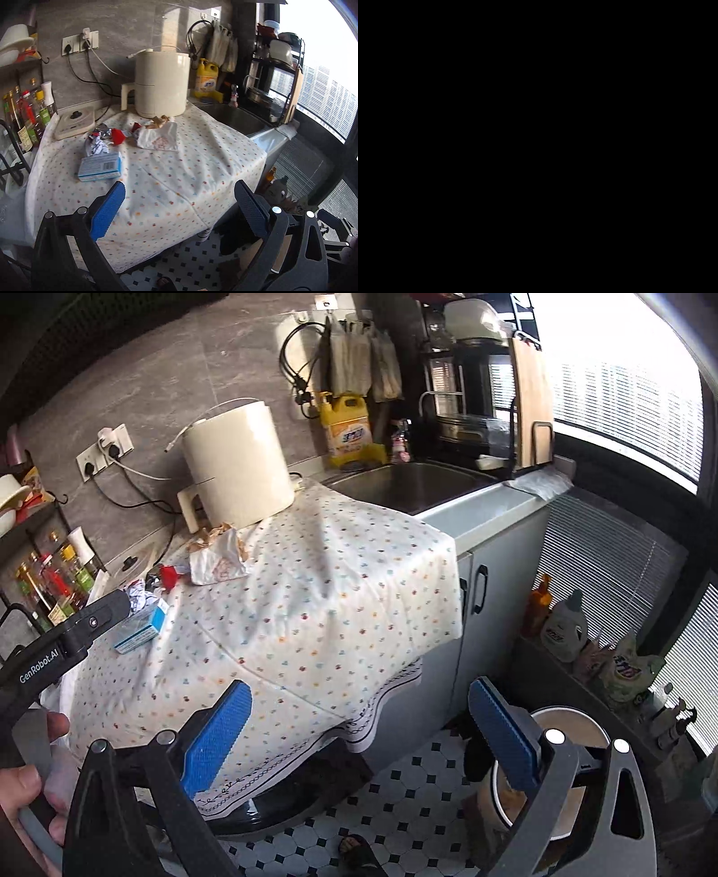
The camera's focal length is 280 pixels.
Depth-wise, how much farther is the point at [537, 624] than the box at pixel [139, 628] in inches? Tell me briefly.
The point at [537, 624] is farther by 18.7 inches.
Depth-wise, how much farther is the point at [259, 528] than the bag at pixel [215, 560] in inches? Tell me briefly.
The point at [259, 528] is farther by 4.3 inches.
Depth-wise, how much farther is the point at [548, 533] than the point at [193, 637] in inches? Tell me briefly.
The point at [548, 533] is farther by 14.9 inches.
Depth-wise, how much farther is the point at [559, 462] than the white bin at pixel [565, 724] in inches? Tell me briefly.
The point at [559, 462] is farther by 5.8 inches.
